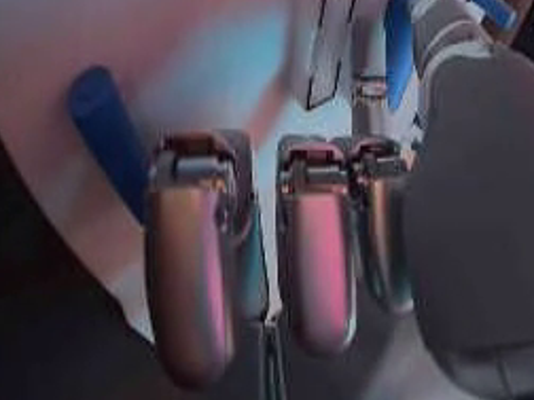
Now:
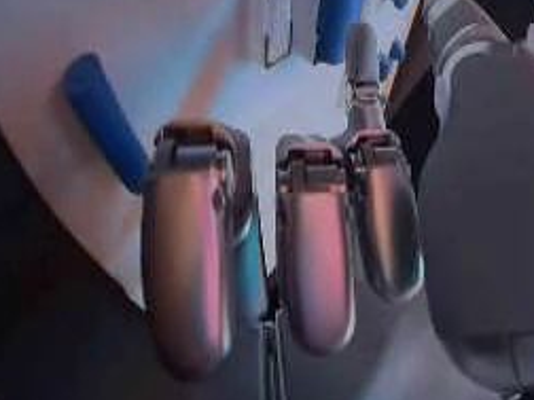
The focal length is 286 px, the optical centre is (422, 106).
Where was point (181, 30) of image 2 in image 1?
[215, 57]
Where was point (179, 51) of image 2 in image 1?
[211, 80]
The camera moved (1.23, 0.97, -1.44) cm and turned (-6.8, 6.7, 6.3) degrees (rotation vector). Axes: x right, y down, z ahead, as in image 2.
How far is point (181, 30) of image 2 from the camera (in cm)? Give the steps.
In image 1: (215, 57)
Lens distortion: too large to triangulate
Depth by eye ≈ 8.9 cm
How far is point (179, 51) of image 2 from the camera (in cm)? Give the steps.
In image 1: (211, 80)
Lens distortion: too large to triangulate
Depth by eye ≈ 9.2 cm
